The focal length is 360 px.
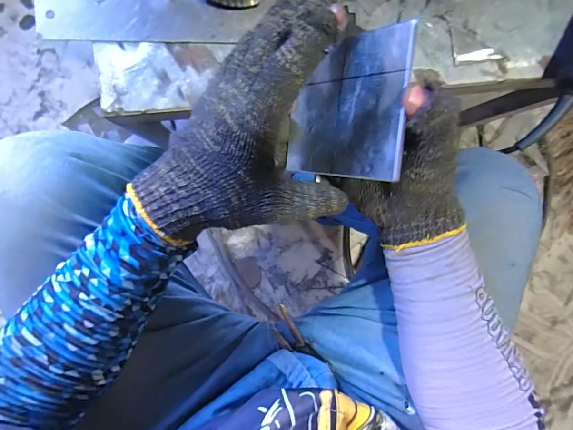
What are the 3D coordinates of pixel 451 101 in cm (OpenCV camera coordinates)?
(10.0, -6.9, 22.0)

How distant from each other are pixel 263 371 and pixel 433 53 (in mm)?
362

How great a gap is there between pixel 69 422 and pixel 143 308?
0.338 ft

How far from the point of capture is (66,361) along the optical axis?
0.846 ft

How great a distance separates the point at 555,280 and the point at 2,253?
1.20 metres

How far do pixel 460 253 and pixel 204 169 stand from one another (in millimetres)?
212

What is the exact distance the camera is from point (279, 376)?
1.179 ft

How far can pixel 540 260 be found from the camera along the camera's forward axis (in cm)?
98.6

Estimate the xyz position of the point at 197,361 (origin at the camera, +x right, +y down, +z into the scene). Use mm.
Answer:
(-87, 144, 357)

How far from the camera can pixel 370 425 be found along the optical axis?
0.31m

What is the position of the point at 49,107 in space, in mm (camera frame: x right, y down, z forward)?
(-540, -244, 826)

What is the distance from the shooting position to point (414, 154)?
0.25 meters

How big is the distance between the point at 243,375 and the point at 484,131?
869mm

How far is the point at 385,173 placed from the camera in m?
0.24

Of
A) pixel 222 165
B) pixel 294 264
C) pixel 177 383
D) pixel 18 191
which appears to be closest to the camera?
pixel 222 165

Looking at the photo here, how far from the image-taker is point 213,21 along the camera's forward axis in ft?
1.12

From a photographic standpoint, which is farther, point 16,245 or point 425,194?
point 16,245

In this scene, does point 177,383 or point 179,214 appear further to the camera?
point 177,383

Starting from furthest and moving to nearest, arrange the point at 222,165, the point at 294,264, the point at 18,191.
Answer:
the point at 294,264, the point at 18,191, the point at 222,165

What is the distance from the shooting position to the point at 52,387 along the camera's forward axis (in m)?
0.25

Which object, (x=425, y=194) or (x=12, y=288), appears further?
(x=12, y=288)

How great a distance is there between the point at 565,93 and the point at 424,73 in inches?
5.60

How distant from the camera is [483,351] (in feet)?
0.97
